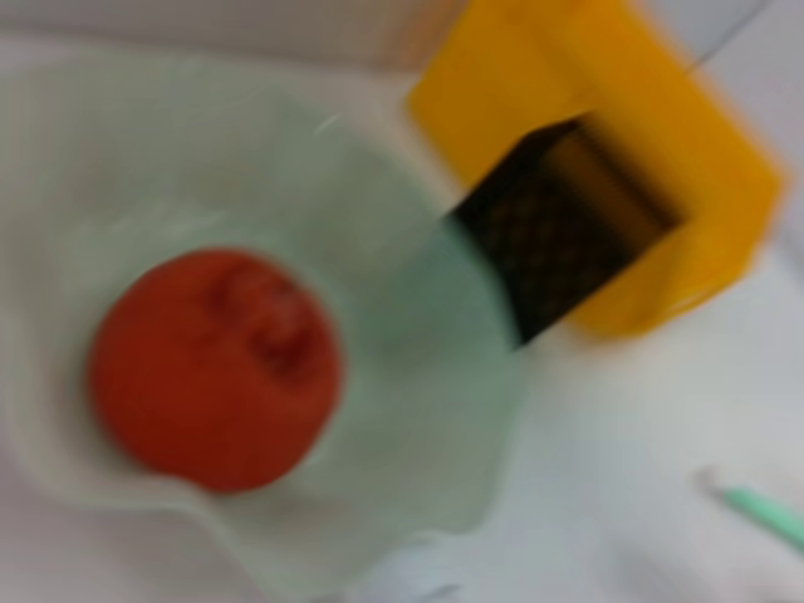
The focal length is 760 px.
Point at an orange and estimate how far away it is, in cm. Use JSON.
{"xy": [214, 364], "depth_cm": 24.6}
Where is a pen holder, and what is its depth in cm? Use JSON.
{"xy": [559, 239], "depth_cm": 35.5}
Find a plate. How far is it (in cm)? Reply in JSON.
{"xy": [415, 314], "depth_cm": 34.9}
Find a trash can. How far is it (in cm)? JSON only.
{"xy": [653, 113], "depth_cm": 51.9}
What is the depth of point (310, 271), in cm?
37.3
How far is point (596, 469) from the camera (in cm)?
42.3
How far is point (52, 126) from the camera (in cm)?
28.5
